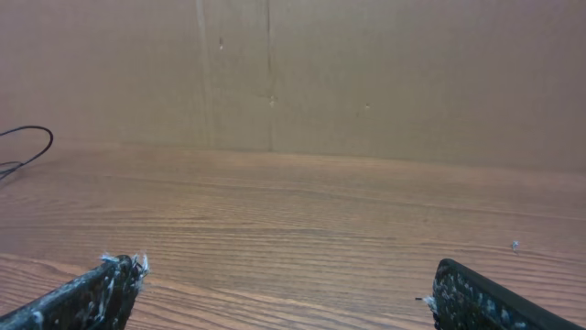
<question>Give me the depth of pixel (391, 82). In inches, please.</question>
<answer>Pixel (391, 82) sits about 21.8 inches away.</answer>
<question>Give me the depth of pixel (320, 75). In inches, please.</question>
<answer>Pixel (320, 75) sits about 22.6 inches away.</answer>
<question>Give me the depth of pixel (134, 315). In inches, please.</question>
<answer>Pixel (134, 315) sits about 11.4 inches away.</answer>
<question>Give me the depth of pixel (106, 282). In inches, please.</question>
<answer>Pixel (106, 282) sits about 3.0 inches away.</answer>
